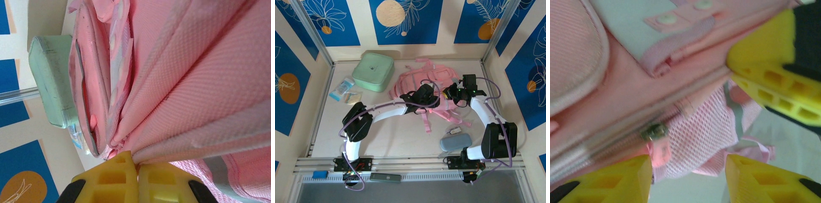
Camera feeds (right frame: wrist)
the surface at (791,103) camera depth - 8.5 cm
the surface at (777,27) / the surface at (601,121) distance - 10.7 cm
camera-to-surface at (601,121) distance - 9.2 cm
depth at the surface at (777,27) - 8.5 cm
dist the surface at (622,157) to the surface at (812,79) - 10.3 cm
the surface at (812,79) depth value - 6.8 cm
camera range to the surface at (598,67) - 10.2 cm
